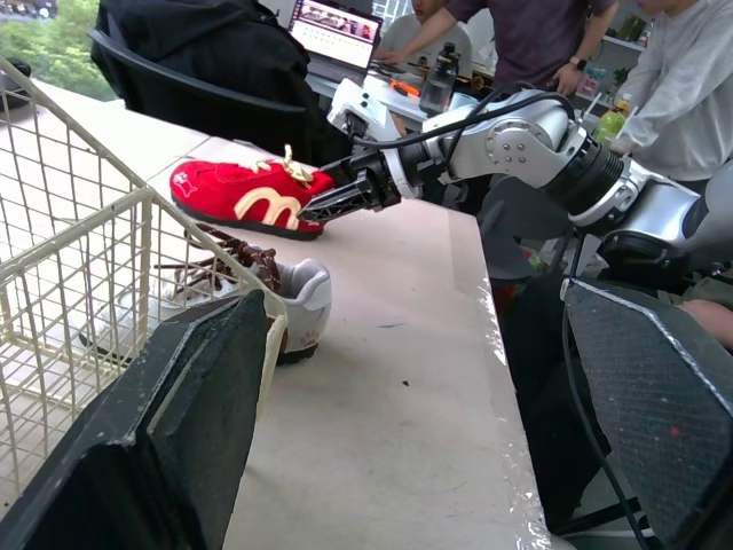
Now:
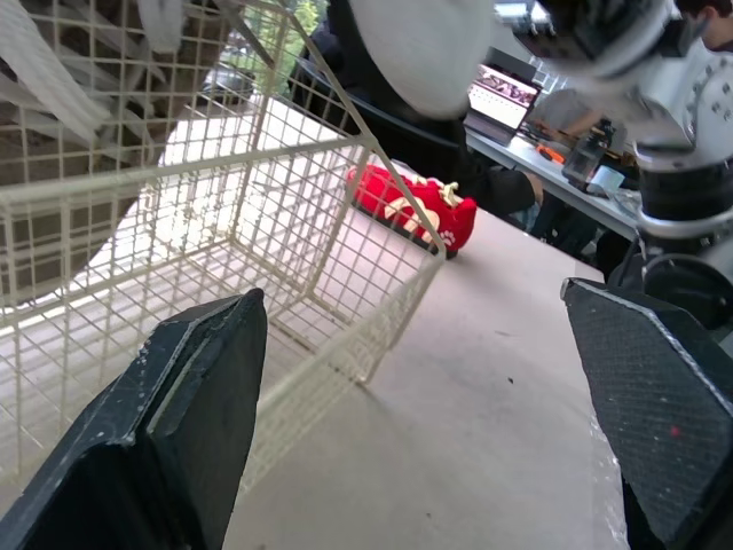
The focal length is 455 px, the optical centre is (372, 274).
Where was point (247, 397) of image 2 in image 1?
on the gripper
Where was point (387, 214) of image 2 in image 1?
[236, 216]
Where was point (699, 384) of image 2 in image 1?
on the gripper
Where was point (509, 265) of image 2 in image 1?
[382, 236]
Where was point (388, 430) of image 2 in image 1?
[278, 510]
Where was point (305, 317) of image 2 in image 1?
hidden
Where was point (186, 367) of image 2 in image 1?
on the gripper
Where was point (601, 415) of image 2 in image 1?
on the gripper
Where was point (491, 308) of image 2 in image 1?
[372, 298]
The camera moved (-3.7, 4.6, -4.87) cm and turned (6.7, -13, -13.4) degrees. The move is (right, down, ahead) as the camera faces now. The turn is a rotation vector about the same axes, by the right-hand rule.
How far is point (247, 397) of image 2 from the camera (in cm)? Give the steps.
Same point in image 1: it moves with the camera, so can't triangulate
Depth by eye: about 8.4 cm
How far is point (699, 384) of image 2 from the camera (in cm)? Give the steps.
Same point in image 1: it moves with the camera, so can't triangulate
Depth by eye: about 6.1 cm
